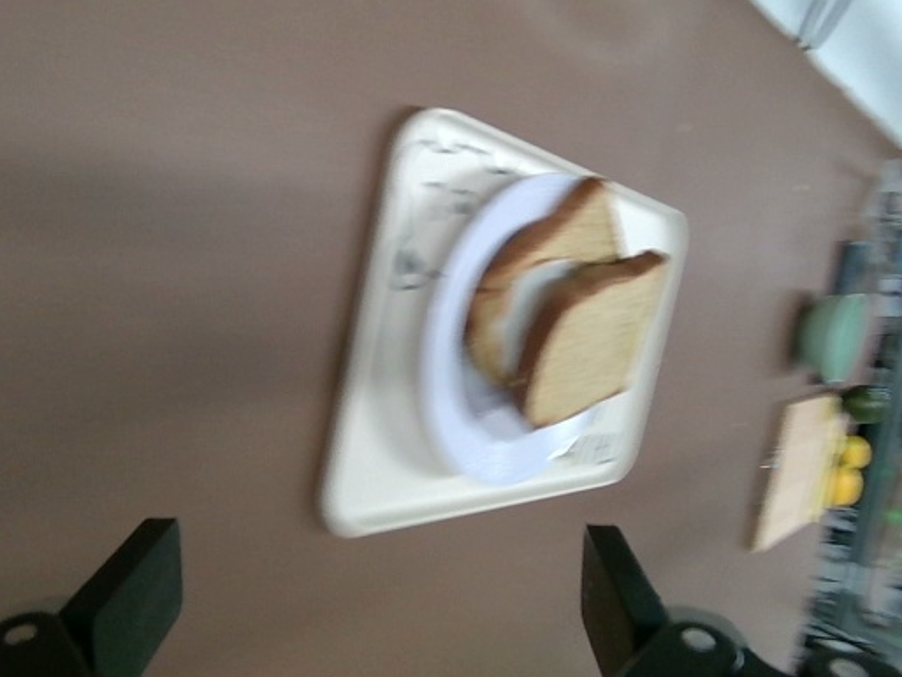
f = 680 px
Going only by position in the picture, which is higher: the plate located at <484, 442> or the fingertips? The plate located at <484, 442>
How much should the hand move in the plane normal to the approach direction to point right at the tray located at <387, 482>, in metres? Left by 0.015 m and down by 0.081 m
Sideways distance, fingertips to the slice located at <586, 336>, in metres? Right by 0.118 m
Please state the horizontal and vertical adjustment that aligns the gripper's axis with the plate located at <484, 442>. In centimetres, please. Right by 5.3 cm and down by 7.3 cm
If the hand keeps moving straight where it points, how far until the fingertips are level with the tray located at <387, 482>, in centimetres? About 27.7 cm
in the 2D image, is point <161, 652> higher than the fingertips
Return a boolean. False
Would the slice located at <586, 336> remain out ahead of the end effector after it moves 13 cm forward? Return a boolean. True
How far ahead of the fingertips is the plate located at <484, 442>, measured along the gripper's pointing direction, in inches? About 13.3 in
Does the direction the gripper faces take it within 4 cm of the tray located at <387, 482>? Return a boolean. False
